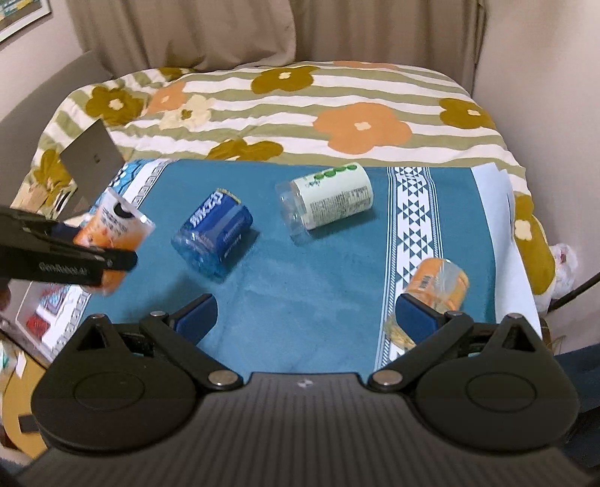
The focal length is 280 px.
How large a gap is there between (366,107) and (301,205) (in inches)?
26.85

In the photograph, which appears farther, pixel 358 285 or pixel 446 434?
pixel 358 285

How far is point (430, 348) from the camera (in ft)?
0.219

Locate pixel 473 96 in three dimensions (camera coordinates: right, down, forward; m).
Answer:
(0.840, -0.674, 1.086)

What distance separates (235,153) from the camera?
0.774 metres

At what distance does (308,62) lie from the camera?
111.6 cm

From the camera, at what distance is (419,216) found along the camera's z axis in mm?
345

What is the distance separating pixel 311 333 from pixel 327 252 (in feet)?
0.322

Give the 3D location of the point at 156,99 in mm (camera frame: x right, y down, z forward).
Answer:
(-724, -648, 1119)

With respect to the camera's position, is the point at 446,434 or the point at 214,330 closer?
the point at 446,434

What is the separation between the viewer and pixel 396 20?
989 mm

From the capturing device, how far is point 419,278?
0.243 meters

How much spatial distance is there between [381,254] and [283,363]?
164 millimetres

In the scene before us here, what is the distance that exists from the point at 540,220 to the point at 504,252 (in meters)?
0.673

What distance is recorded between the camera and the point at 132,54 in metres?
1.166

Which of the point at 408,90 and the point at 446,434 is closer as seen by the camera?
the point at 446,434

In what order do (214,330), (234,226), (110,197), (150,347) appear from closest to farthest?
(150,347)
(110,197)
(214,330)
(234,226)

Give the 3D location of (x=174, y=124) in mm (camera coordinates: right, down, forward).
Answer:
(-499, -412, 936)

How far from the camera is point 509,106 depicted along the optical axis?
2.572ft

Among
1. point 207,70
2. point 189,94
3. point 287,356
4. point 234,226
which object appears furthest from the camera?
point 207,70

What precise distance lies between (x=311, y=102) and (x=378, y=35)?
64.0 centimetres

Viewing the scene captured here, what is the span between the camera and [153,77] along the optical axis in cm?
121.9

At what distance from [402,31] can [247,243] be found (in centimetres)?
131.5
